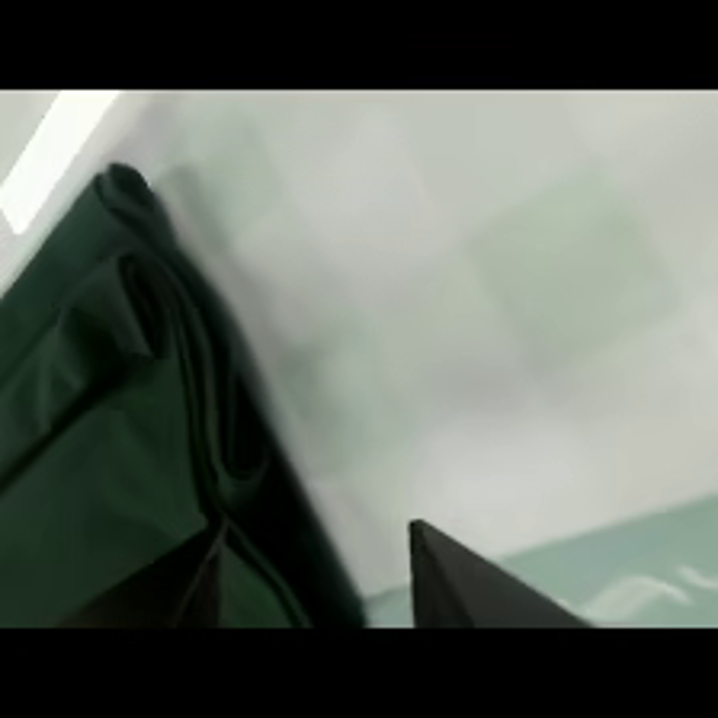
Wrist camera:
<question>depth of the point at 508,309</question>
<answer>20.1cm</answer>
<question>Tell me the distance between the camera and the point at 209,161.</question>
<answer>25.2cm</answer>
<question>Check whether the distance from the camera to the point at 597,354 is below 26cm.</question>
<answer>yep</answer>
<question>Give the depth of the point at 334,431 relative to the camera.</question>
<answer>25.1cm</answer>
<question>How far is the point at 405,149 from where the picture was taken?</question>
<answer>20.5cm</answer>
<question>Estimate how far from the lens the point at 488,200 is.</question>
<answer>19.6cm</answer>
